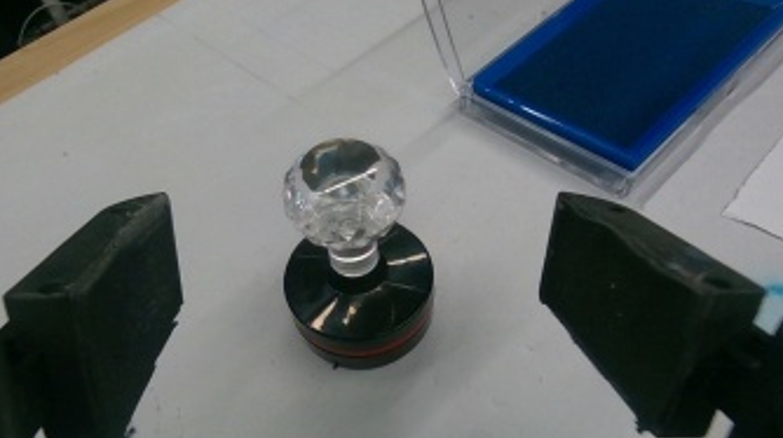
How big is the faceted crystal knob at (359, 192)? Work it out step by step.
Physical span ≈ 3.2 cm
Opposite edges: (309, 237), (395, 161)
Span in the image = √((395 − 309)² + (237 − 161)²) = 115 px
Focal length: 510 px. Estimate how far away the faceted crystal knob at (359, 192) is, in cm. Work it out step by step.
Depth = focal length × physical span ÷ span in the image = 510 × 3.2 ÷ 115 = 14.2 cm
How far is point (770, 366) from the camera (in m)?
0.067
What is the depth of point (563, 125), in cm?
21.3
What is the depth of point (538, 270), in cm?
19.4
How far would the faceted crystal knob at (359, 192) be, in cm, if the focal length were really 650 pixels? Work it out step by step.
Depth = focal length × physical span ÷ span in the image = 650 × 3.2 ÷ 115 = 18.1 cm
